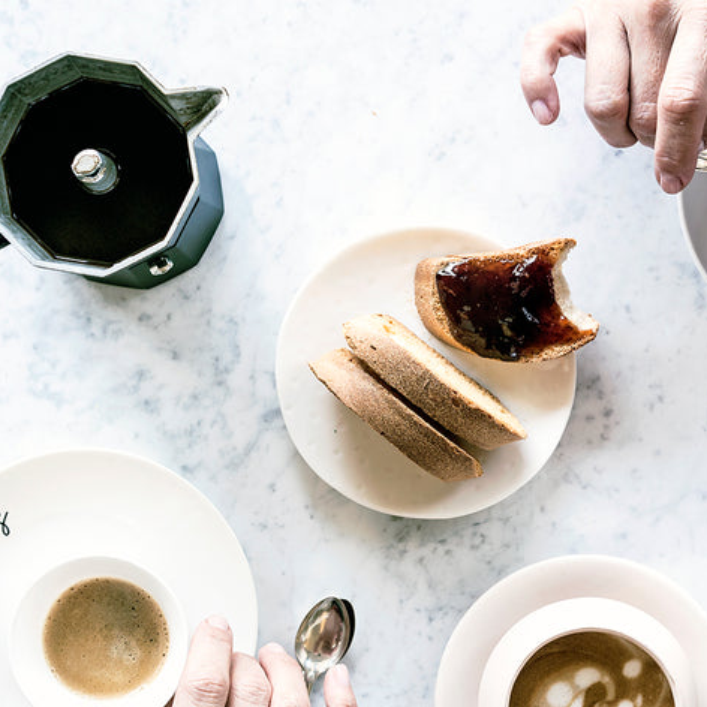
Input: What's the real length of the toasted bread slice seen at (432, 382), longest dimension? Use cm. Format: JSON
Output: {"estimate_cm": 8.7}
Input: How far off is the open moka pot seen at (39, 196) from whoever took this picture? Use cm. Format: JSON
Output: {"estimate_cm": 57.4}
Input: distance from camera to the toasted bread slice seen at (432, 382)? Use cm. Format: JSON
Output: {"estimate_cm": 58.7}
